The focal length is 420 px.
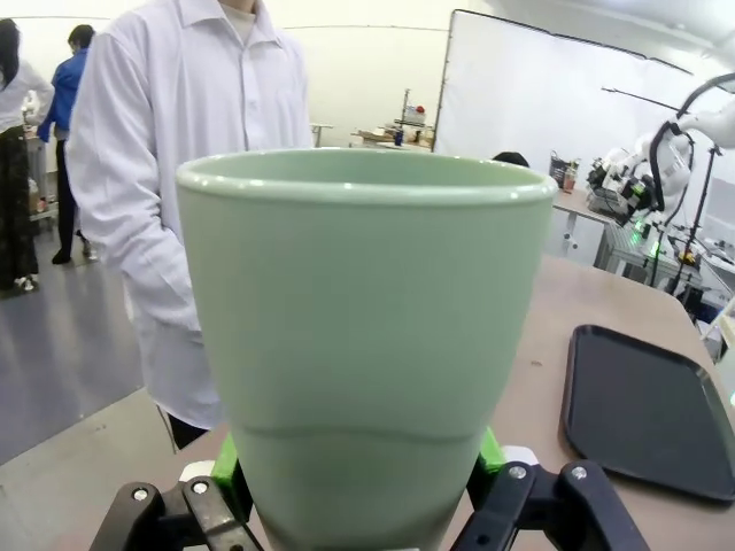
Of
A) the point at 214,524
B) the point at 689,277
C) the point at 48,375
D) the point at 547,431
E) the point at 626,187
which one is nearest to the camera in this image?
the point at 214,524

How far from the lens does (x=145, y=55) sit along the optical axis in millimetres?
416

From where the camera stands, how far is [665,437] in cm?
37.2

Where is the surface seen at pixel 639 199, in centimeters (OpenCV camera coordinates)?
(67.3, -19.7, 85.6)

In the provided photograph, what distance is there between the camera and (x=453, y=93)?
3205 millimetres

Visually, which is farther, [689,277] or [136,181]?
[689,277]

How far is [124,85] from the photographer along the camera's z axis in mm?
415

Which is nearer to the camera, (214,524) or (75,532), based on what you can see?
(214,524)

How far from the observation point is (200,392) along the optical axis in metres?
0.611

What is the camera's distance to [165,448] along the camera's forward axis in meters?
1.306

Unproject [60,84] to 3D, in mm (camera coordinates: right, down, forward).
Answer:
(-1902, -1215, 1880)

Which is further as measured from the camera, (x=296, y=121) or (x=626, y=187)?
(x=626, y=187)

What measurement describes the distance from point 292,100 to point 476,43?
10.160 feet

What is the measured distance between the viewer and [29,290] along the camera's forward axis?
79.96 inches

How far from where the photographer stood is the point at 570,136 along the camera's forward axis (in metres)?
2.964

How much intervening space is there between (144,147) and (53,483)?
127.6 cm

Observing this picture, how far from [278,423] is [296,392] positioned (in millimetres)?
10

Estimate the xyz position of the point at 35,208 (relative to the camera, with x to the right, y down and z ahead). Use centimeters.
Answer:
(-277.3, -59.5, 266.9)

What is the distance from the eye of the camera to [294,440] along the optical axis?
0.073 metres

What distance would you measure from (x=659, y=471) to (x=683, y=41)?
4317 mm

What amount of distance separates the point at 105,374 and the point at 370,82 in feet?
15.835

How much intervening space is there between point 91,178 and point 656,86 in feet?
12.531

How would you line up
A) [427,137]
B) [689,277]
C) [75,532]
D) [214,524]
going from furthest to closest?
1. [427,137]
2. [689,277]
3. [75,532]
4. [214,524]
